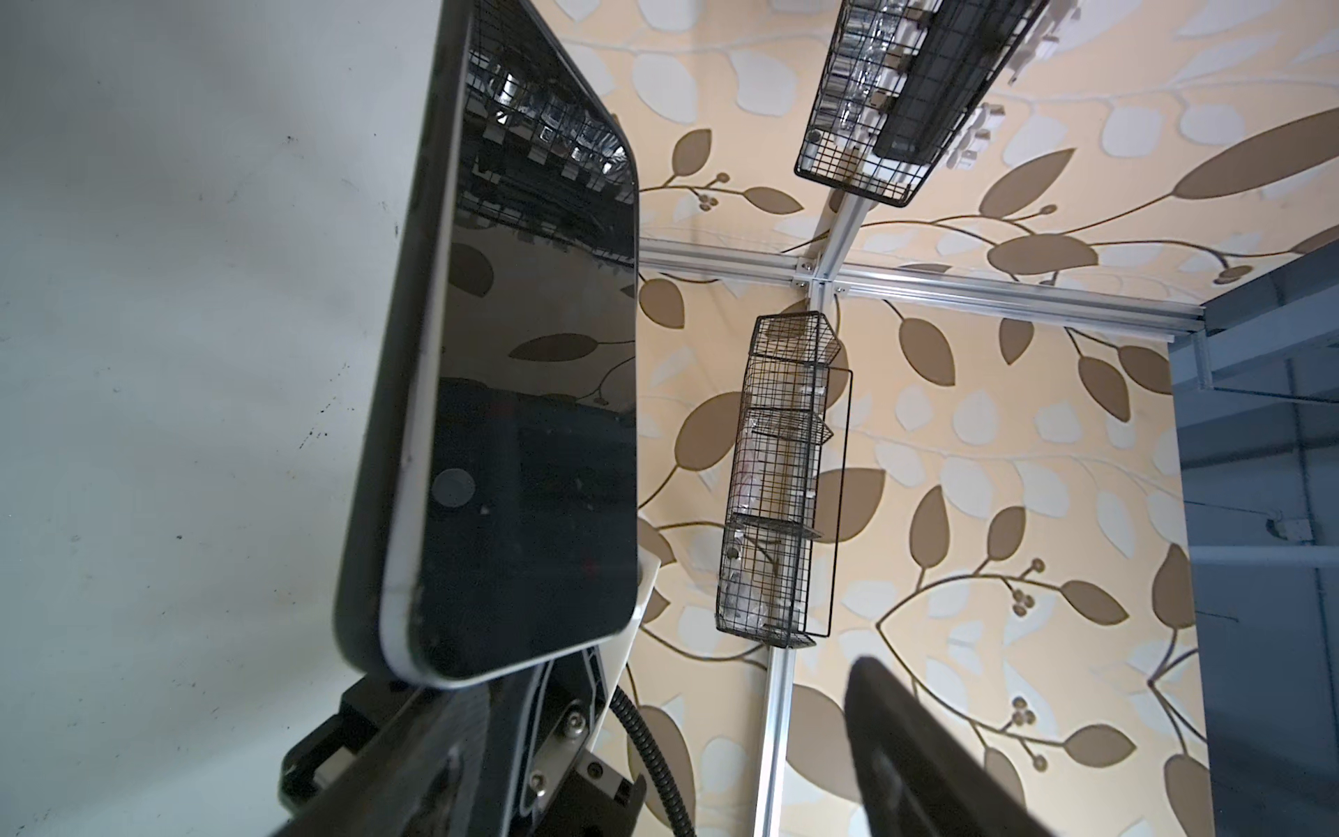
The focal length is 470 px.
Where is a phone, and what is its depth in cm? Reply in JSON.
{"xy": [490, 547], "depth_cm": 8.5}
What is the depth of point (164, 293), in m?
0.229
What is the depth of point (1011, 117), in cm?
46.7
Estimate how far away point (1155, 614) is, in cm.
61.5
